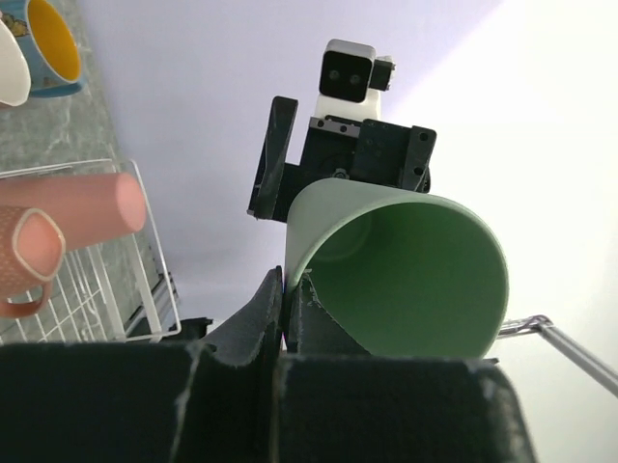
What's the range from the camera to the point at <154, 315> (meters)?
0.544

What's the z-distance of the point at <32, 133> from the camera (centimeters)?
50.9

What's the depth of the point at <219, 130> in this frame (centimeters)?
83.1

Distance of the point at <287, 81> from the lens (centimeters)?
81.0

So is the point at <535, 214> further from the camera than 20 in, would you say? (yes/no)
Yes

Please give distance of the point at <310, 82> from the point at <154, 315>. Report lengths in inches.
22.4

